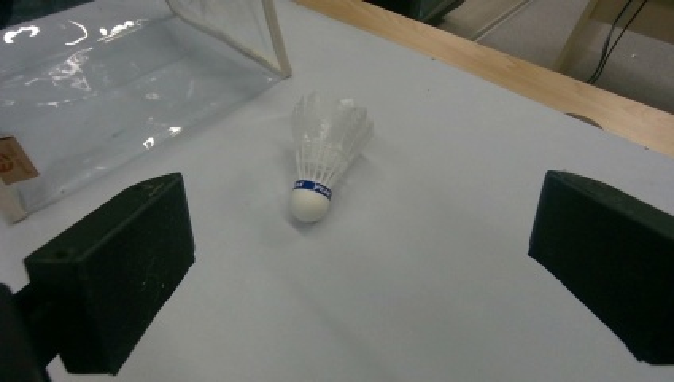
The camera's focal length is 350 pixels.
How far is point (418, 156) from me, looking through this camera?
around 27.5 centimetres

How far is the bag at (16, 163) from me, looking through this camera?
around 21.6 centimetres

How far is the shuttlecock at (326, 156) from me, looking through this camera?
around 23.0 centimetres

